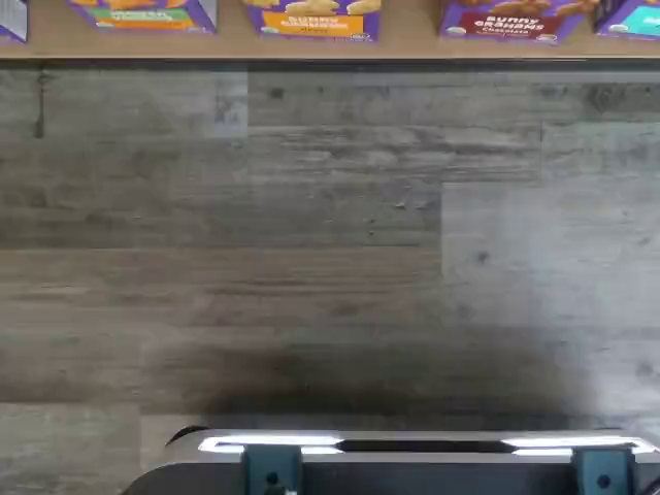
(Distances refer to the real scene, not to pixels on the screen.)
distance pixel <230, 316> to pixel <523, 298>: 376 millimetres
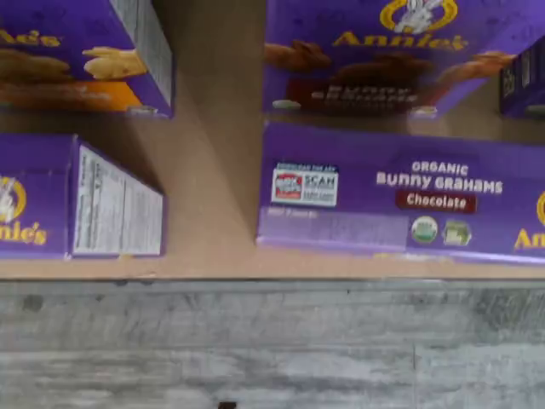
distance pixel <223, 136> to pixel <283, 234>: 218 millimetres
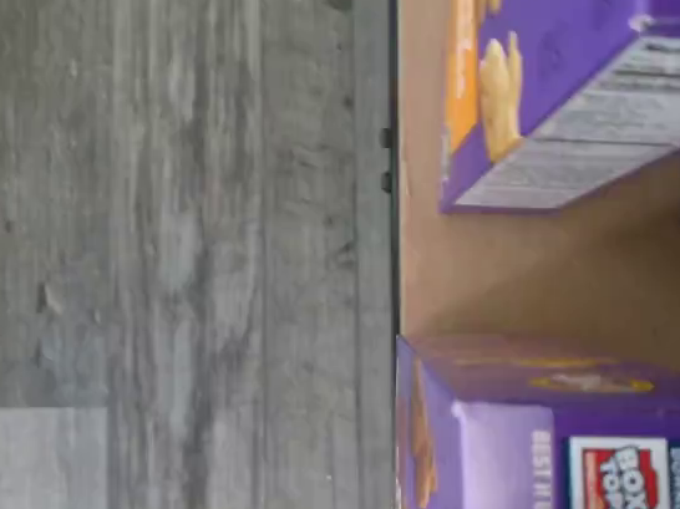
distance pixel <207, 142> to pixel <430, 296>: 148 millimetres
